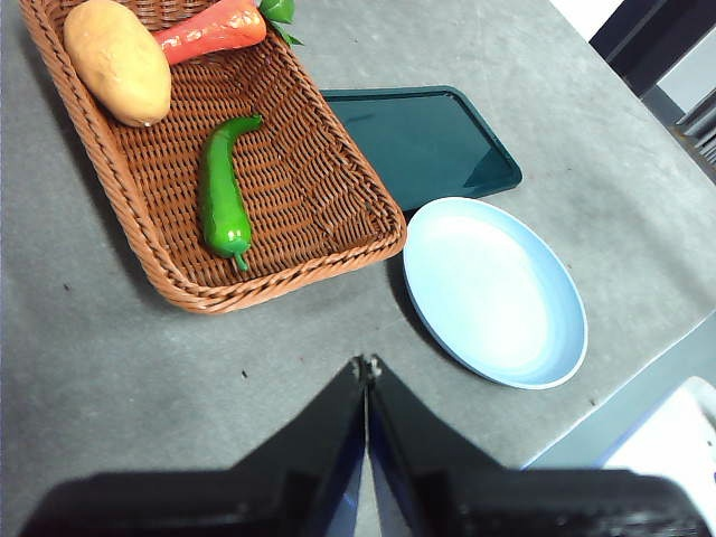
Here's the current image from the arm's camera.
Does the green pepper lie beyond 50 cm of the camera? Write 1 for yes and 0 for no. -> 0
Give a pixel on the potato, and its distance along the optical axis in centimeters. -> x=115, y=60, 34 cm
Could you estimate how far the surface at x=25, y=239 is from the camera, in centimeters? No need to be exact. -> 32 cm
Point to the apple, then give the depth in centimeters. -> can't see any apple
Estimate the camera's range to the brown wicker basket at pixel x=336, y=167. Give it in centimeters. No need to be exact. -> 42 cm
